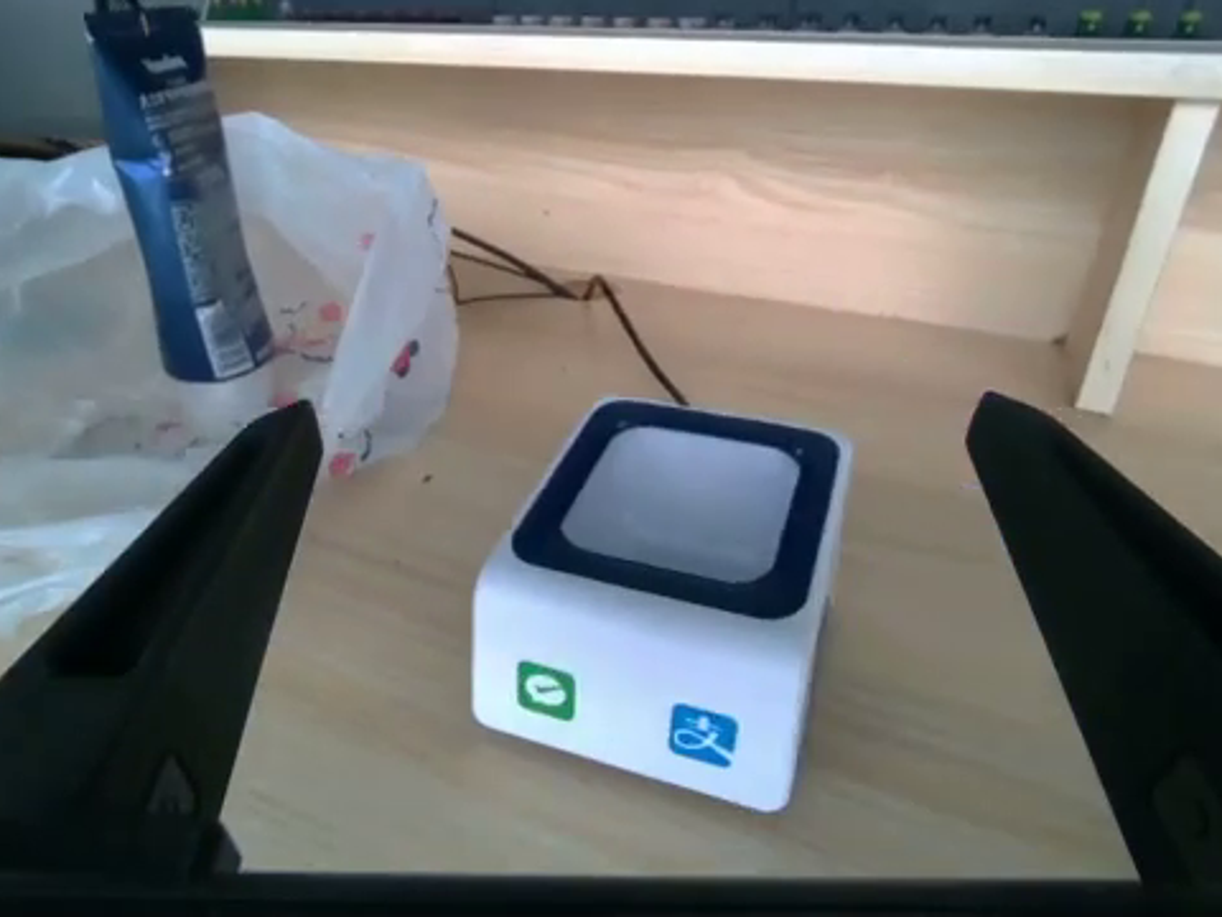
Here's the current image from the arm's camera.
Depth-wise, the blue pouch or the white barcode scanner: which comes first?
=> the white barcode scanner
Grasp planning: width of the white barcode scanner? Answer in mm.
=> 94mm
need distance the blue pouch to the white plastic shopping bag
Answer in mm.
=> 152mm
